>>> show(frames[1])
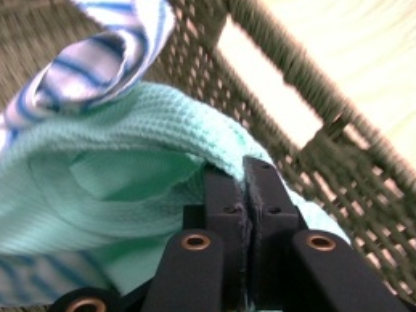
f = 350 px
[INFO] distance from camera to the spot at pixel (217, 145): 0.097 meters.
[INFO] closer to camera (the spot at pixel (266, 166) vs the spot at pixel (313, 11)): The spot at pixel (266, 166).
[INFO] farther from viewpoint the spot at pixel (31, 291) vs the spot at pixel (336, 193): The spot at pixel (336, 193).
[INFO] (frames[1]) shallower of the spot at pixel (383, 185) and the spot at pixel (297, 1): The spot at pixel (383, 185).
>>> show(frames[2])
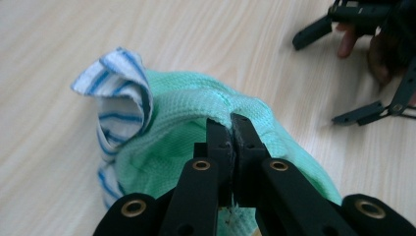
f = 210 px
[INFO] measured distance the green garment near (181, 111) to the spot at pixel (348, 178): 0.177 meters.
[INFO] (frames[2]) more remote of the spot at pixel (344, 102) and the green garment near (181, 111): The spot at pixel (344, 102).
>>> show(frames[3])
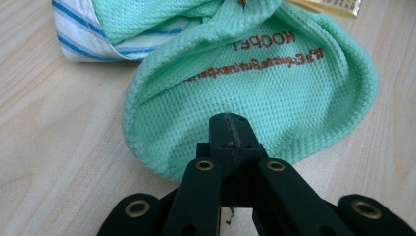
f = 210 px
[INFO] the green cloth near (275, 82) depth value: 0.108 meters.
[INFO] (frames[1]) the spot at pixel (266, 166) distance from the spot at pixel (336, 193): 0.092 meters.
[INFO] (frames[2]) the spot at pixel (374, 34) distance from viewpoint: 0.227 meters.
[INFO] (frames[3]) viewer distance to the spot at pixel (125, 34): 0.117 meters.
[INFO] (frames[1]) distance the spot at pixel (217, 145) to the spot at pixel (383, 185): 0.093 meters.
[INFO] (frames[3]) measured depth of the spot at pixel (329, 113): 0.109 meters.
